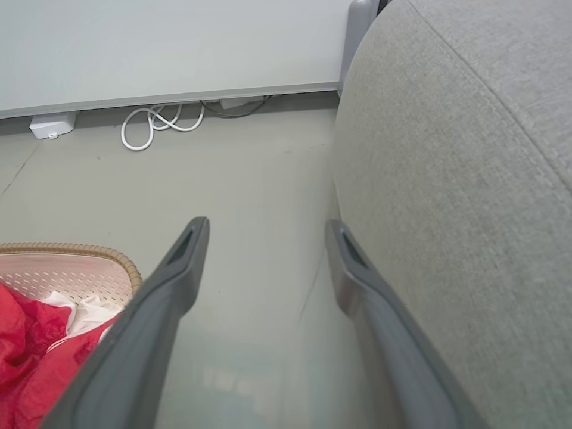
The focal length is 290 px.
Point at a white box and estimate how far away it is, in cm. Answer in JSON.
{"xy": [52, 126], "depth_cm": 69.1}
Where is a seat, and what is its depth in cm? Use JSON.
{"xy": [486, 179], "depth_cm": 13.9}
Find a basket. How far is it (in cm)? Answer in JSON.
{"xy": [39, 251], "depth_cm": 32.0}
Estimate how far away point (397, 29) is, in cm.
24.7
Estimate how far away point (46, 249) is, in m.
0.318
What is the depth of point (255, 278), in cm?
45.5
